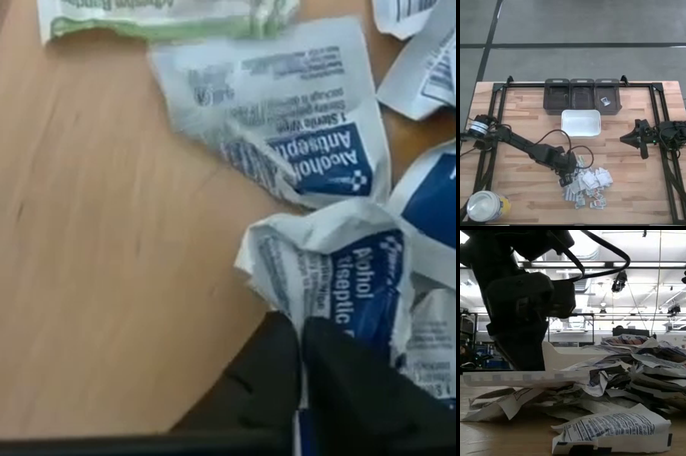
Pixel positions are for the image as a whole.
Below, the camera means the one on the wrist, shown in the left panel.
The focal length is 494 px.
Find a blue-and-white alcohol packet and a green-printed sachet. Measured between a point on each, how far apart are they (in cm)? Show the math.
Blue-and-white alcohol packet: pixel (339, 277), depth ≈ 10.4 cm
Green-printed sachet: pixel (163, 0), depth ≈ 10.3 cm
Difference in the image plane ≈ 6.9 cm
Depth difference = 10.4 - 10.3 = 0.1 cm
Distance = √(difference in the image plane² + depth difference²) = √(6.9² + 0.1²) = 6.9 cm
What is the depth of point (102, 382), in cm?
10.2
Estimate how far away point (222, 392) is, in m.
0.07
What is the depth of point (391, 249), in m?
0.10
